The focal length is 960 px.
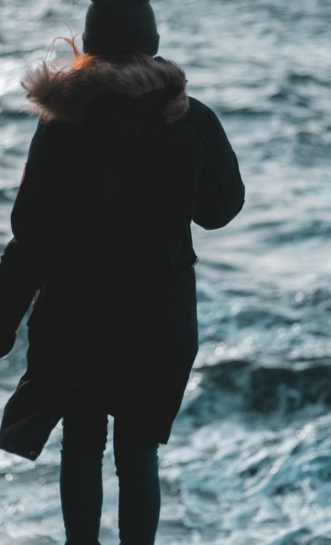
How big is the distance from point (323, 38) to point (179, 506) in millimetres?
20880

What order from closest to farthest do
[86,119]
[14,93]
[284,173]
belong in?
[86,119] < [284,173] < [14,93]

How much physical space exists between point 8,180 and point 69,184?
358 inches

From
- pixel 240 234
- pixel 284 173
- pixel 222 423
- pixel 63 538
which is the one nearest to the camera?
pixel 63 538

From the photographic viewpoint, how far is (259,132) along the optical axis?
44.9 ft

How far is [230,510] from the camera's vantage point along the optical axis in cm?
516

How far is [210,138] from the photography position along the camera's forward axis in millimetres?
2474

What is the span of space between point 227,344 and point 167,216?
462cm

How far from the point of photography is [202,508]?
5.17 m

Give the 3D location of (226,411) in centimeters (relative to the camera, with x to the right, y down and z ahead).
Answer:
(39, 88, 621)

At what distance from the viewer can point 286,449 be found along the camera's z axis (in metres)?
5.74

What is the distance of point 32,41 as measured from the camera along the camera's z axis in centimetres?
2326

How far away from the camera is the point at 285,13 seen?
29.3 meters

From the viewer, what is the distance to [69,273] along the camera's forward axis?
8.19ft

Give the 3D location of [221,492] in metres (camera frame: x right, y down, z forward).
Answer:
(0.30, 1.20, 5.32)

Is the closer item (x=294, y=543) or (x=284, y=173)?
(x=294, y=543)

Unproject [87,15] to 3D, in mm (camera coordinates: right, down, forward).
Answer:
(-206, -678, 2513)

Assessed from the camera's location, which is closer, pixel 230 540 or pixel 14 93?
pixel 230 540

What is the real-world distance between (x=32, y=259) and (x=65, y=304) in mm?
150

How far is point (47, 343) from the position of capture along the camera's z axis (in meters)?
2.53

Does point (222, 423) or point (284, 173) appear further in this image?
point (284, 173)

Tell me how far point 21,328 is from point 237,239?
3.03 meters

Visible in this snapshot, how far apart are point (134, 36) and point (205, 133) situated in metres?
0.30
